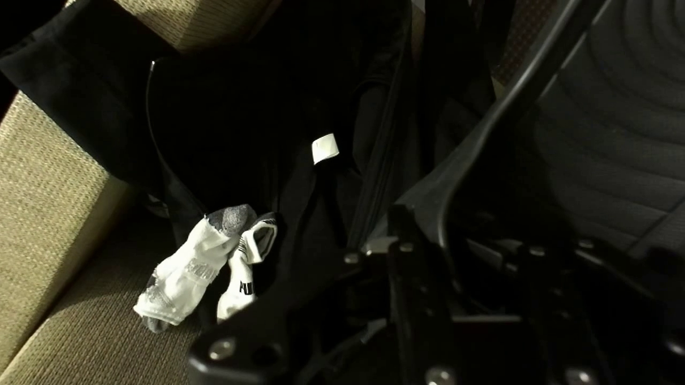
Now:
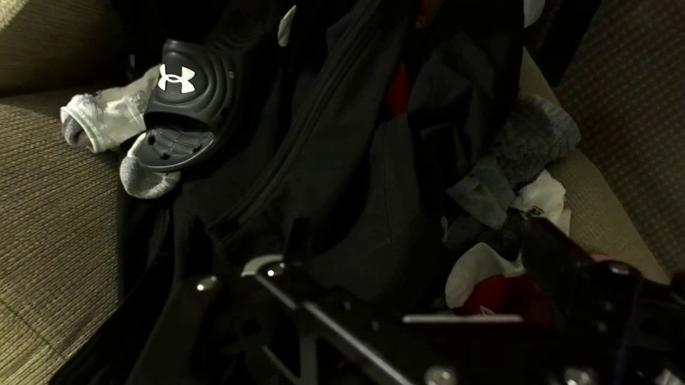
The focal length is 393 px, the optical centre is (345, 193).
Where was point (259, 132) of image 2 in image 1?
[316, 250]
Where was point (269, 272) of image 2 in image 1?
on the gripper
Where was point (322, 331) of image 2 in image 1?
on the gripper
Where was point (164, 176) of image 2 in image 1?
hidden
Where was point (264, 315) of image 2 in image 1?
on the gripper
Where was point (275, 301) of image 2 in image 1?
on the gripper
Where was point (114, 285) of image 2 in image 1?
out of view
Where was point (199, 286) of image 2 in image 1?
on the gripper
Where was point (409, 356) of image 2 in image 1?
on the gripper
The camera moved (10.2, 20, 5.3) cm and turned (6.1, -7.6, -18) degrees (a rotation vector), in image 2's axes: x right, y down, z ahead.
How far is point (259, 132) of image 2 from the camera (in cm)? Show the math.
In image 1: (316, 250)
Lens distortion: small
Corrected for the turn = (316, 250) rotated by (-6.1, 7.6, 18) degrees = (344, 289)
Disparity in y = 289 - 132 = 157 px
Pixels from centre = 289 - 193 = 96 px
Depth = (focal length · move down - pixels from centre · move ahead) / disparity = (393 · 20 - 96 · 5.3) / 157 = (7860 - 508.8) / 157 = 7351.2 / 157 = 46.8 cm
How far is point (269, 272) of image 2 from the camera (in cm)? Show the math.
In image 1: it moves with the camera, so can't triangulate
Estimated depth ≈ 11.3 cm
